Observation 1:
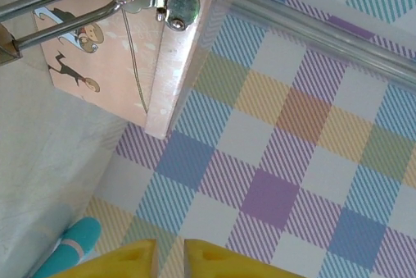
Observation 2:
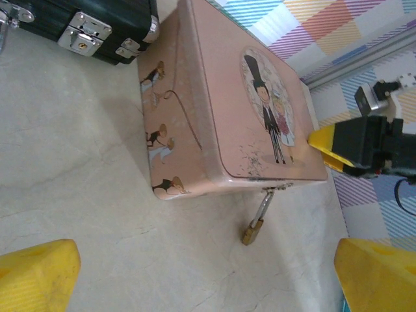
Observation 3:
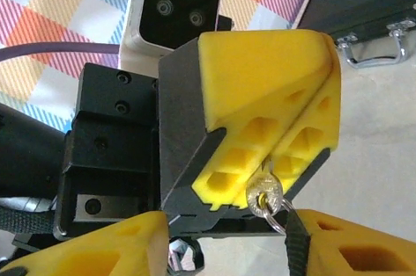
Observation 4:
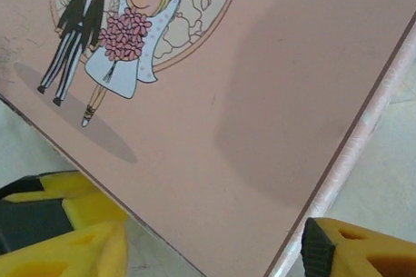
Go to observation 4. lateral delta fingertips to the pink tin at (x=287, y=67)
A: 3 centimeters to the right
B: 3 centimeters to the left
A
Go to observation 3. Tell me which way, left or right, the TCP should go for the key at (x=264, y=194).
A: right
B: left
A
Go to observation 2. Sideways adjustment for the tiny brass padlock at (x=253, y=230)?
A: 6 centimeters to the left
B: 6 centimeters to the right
B
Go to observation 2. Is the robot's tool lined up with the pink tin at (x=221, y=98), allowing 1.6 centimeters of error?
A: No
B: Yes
A
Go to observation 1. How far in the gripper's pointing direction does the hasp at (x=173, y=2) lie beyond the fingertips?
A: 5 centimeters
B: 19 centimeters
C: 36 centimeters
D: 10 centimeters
A
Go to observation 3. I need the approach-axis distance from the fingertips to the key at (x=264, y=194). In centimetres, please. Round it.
2 centimeters
